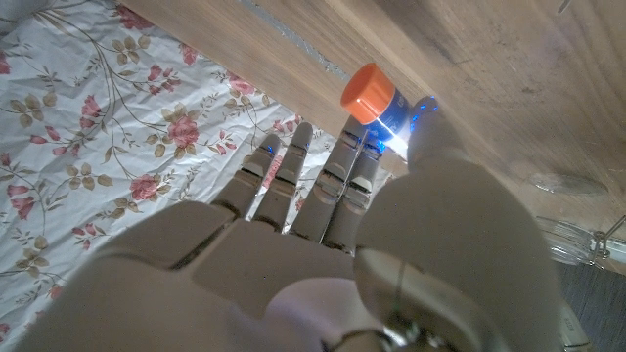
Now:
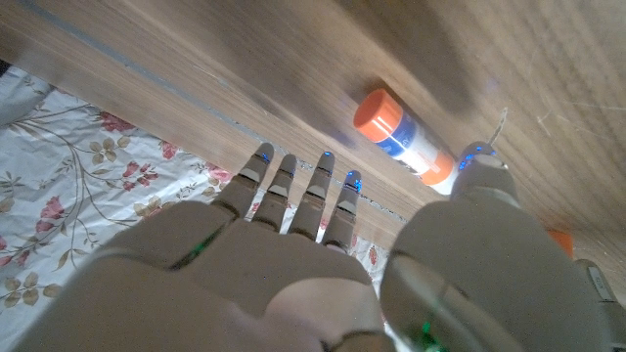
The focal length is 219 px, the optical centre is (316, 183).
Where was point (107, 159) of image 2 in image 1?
[130, 60]
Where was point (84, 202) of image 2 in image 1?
[117, 103]
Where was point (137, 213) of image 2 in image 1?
[165, 119]
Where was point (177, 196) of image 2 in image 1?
[201, 105]
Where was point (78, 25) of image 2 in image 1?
out of view
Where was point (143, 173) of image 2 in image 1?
[166, 78]
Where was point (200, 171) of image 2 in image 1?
[221, 80]
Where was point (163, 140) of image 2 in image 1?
[183, 42]
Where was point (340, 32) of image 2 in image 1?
out of view
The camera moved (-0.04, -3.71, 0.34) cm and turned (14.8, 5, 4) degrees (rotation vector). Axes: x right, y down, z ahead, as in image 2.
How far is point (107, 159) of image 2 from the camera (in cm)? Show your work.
In image 1: (130, 60)
Lens distortion: small, but non-square pixels can throw off triangulation
Estimated depth ≈ 40.3 cm
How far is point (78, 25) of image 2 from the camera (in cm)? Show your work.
In image 1: out of view, so can't triangulate
Estimated depth ≈ 19.0 cm
